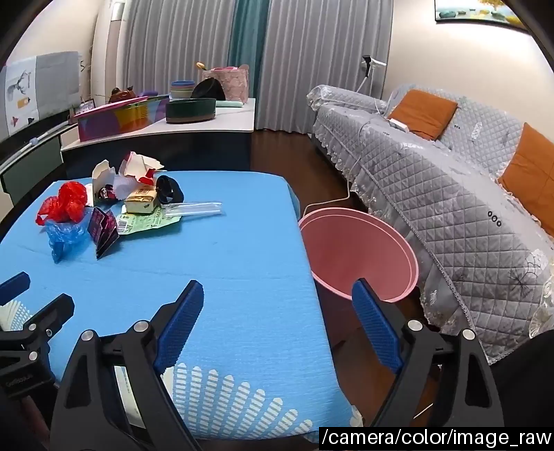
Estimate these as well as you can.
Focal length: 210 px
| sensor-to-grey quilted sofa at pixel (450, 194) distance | 43.2 cm |
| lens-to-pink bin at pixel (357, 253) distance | 49.3 cm |
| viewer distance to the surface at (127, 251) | 25.2 cm |
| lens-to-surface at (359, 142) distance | 93.4 cm |
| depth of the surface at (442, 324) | 42.4 cm |
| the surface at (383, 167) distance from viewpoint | 76.2 cm |
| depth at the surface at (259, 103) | 199.4 cm |
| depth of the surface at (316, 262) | 51.5 cm |
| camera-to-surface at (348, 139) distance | 105.5 cm |
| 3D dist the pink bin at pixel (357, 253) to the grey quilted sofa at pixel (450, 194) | 32.3 cm |
